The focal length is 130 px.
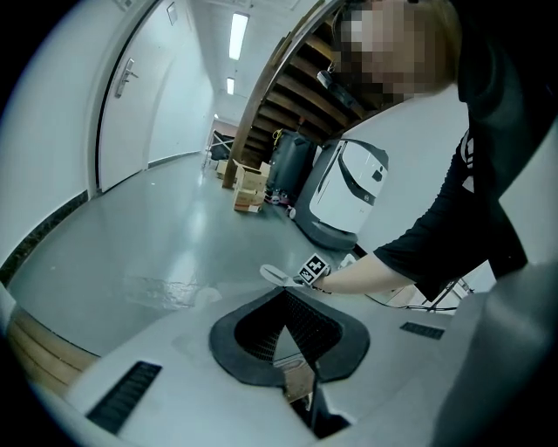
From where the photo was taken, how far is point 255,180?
131.4cm

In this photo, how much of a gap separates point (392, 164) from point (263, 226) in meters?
1.52

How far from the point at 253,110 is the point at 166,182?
1.37 metres

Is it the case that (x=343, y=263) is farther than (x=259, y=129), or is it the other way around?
(x=259, y=129)

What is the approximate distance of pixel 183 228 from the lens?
0.78 m

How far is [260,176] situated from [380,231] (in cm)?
139.0

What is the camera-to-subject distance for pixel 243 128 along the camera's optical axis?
55.75 inches

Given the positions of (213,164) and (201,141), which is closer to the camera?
(213,164)

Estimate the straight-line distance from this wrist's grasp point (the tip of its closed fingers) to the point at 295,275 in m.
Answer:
0.76

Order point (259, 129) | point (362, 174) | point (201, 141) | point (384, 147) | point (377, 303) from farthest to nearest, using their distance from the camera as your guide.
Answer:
point (201, 141) → point (259, 129) → point (384, 147) → point (362, 174) → point (377, 303)

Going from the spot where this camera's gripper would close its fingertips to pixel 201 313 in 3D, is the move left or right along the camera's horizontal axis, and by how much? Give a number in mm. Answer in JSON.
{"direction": "left", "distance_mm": 318}

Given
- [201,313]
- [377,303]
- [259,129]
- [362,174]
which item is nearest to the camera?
[201,313]

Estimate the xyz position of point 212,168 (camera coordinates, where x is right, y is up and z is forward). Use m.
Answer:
(-1.518, 1.186, 2.569)

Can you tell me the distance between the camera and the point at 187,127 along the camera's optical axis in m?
2.25

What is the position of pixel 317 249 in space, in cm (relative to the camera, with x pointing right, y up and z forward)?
(34.5, -25.1, 121.9)

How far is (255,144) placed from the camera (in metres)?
2.28

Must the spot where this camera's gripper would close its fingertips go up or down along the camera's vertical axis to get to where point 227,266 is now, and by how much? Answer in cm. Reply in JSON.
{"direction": "down", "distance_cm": 18.7}

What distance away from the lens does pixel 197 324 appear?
0.37m

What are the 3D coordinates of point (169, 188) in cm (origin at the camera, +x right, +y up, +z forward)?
(-121.2, 37.8, 114.7)

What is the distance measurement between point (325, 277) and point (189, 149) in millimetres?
4280

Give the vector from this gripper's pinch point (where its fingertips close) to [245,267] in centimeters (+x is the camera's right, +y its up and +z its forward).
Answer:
(-21.6, -20.3, 61.1)

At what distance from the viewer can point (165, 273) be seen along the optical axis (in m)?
0.47

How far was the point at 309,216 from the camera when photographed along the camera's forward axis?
4.276 feet

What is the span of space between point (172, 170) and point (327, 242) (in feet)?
7.87

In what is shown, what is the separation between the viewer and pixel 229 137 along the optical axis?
227.8 cm

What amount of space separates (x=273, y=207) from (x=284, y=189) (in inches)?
12.44

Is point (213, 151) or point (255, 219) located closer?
point (255, 219)
